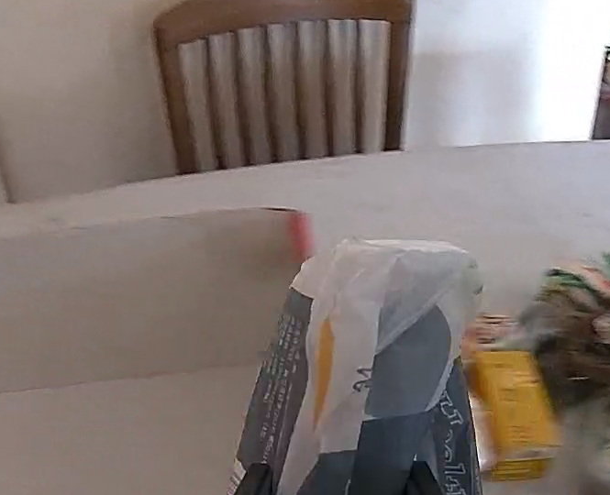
[request] Locate a printed plastic-wrapped paper pack and estimate the distance from the camera (inches). Format: JSON
[reply] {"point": [372, 385], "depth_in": 5.2}
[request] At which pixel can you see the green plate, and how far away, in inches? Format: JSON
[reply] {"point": null, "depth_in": null}
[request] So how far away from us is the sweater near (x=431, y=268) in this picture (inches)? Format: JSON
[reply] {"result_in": null}
[request] Locate a yellow carton with one point. Format: JSON
[reply] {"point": [515, 412]}
